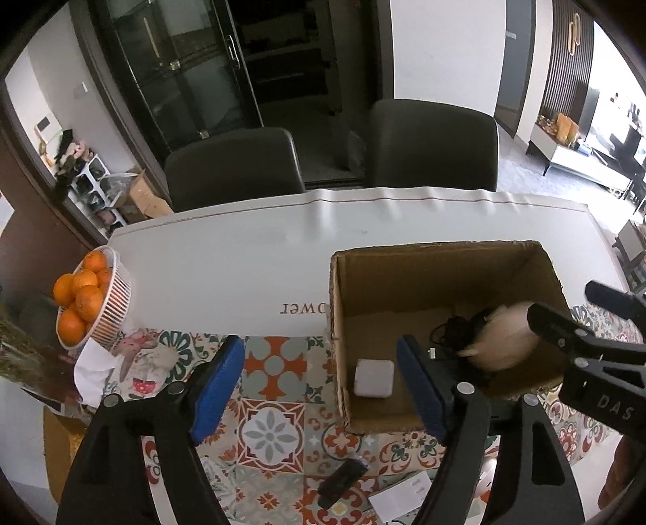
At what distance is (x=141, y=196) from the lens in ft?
4.334

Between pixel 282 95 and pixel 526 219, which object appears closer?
pixel 526 219

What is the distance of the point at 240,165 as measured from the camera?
1.669 feet

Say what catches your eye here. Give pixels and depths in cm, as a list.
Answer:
- white square charger (373,379): 25.8 cm

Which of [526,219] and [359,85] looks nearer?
[526,219]

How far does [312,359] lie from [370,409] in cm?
10.4

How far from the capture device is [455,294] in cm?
28.6

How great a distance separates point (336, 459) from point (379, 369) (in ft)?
0.436

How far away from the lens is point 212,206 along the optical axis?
0.527m

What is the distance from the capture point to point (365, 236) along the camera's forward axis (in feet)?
1.379

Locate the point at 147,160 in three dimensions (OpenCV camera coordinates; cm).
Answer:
(-116.1, -76.9, 123.9)

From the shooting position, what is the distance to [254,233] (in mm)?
460

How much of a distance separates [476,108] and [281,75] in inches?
95.01

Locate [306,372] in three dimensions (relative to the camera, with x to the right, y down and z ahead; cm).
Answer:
(-1.9, 13.2, 31.5)

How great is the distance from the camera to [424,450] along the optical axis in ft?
0.774

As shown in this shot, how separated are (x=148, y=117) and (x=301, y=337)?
164.8 centimetres

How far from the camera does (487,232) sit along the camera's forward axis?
1.279 ft

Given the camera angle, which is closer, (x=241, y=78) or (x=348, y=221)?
(x=348, y=221)
